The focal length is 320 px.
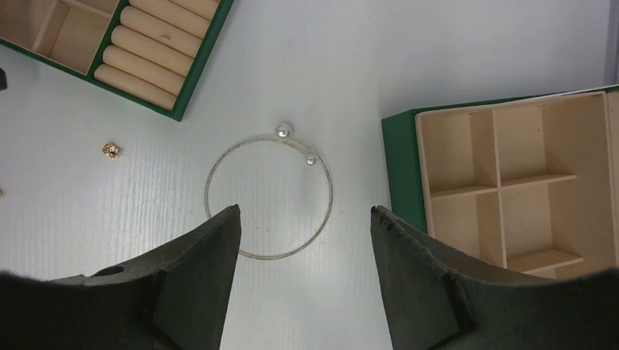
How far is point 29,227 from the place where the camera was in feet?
0.83

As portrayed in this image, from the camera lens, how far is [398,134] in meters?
0.26

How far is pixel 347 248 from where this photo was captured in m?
0.29

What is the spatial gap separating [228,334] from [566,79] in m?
0.41

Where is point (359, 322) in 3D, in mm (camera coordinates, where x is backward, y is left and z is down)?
(-298, -49, 139)

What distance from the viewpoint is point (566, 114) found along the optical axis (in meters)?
0.29

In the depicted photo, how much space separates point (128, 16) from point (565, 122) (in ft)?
1.26

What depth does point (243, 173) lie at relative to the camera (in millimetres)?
276

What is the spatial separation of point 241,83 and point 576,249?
345mm

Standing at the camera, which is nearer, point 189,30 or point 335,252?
point 189,30

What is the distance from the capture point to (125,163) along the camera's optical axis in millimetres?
262

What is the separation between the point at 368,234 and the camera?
296 millimetres

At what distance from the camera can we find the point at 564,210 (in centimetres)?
30.0

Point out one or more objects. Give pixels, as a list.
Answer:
- hoop (208, 187)

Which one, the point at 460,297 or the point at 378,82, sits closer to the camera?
the point at 460,297

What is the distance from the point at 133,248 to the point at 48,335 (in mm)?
251

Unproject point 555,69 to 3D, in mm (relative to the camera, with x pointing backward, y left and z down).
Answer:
(-317, -251, -108)

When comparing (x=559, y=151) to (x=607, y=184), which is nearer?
(x=607, y=184)
